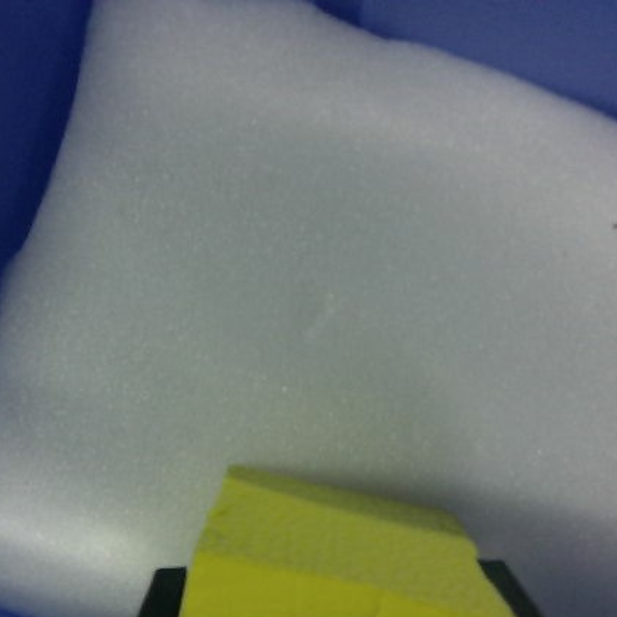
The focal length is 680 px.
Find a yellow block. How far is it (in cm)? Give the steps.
Position in the image: (330, 597)
Opposite edges: (186, 587), (491, 587)
Apparent size = 491 - 186 = 305 px
Real size ≈ 5.7 cm
Distance from the camera = focal length × real size / apparent size = 680 × 5.7 / 305 = 12.7 cm
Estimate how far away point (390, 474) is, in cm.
17.8
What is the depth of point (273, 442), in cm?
17.9
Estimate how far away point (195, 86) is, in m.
0.171
